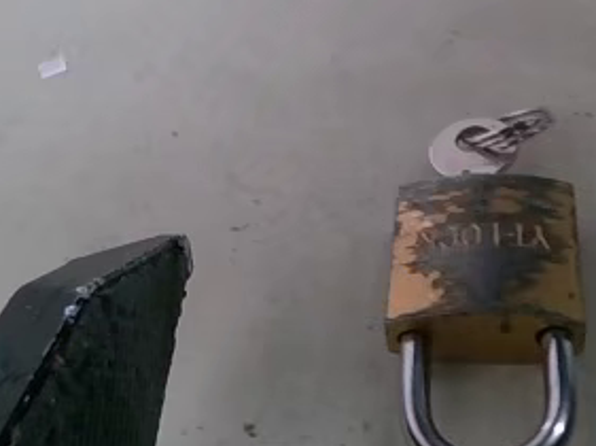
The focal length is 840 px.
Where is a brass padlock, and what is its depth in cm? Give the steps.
Position in the image: (486, 281)
Endpoints: (387, 331), (584, 331)
Span in the image = 584 - 387 = 197 px
Actual span ≈ 2.4 cm
Distance from the camera = focal length * actual span / span in the image = 840 * 2.4 / 197 = 10.2 cm
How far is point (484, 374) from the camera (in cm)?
10.4
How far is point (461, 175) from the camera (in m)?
0.124
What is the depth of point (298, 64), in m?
0.149
